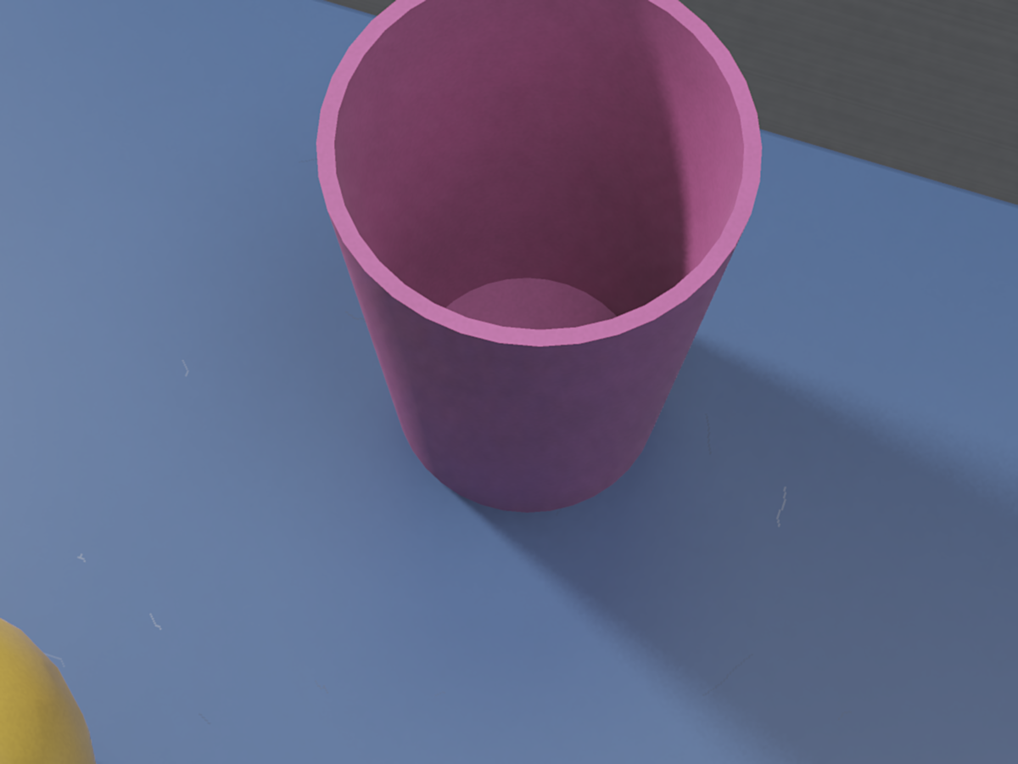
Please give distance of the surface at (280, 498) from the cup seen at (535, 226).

roughly 7.4 cm

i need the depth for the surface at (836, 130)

roughly 92.5 cm

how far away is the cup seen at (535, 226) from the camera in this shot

roughly 57.1 cm

